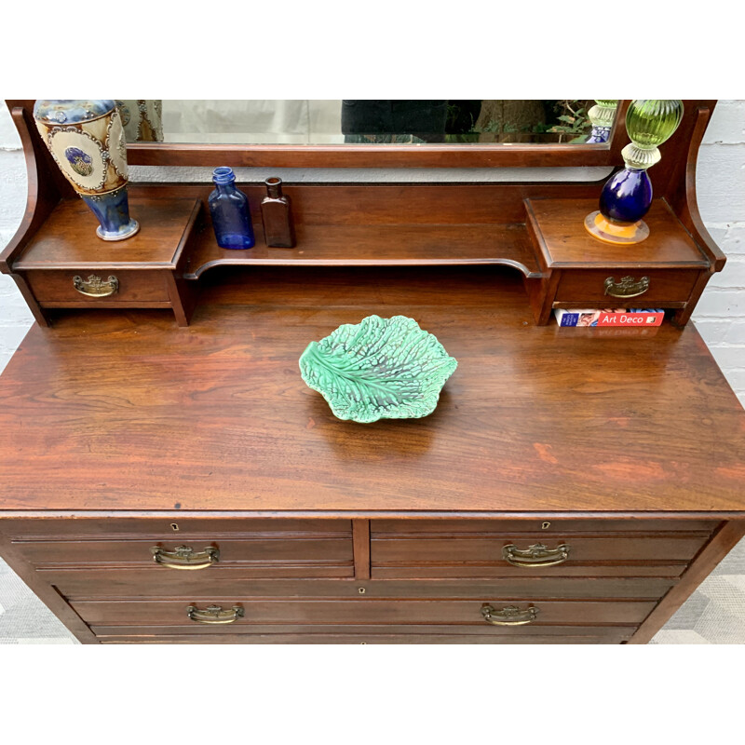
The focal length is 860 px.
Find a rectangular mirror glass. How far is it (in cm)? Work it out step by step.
Position in the image: (363, 121)
Edges: (125, 121), (609, 121)
Size in the image = 609 - 125 = 484 px
Actual size ≈ 77.3 cm
Distance = focal length · actual size / size in the image = 860 · 77.3 / 484 = 137.4 cm
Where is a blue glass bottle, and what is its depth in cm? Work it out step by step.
Position in the image: (230, 211)
Edges: (220, 167), (237, 248)
Size in the image = √((237 - 220)² + (248 - 167)²) = 83 px
Actual size ≈ 13.1 cm
Distance = focal length · actual size / size in the image = 860 · 13.1 / 83 = 135.7 cm
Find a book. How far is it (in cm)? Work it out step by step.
Position in the image: (611, 317)
Edges: (556, 318), (664, 317)
Size in the image = √((664 - 556)² + (318 - 317)²) = 108 px
Actual size ≈ 17.3 cm
Distance = focal length · actual size / size in the image = 860 · 17.3 / 108 = 137.8 cm
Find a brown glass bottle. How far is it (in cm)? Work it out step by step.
Position in the image: (277, 216)
Edges: (272, 177), (281, 248)
Size in the image = √((281 - 272)² + (248 - 177)²) = 72 px
Actual size ≈ 11.4 cm
Distance = focal length · actual size / size in the image = 860 · 11.4 / 72 = 136.2 cm
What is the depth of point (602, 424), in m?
1.257
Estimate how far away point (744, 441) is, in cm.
123.5
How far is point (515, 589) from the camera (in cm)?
138.1
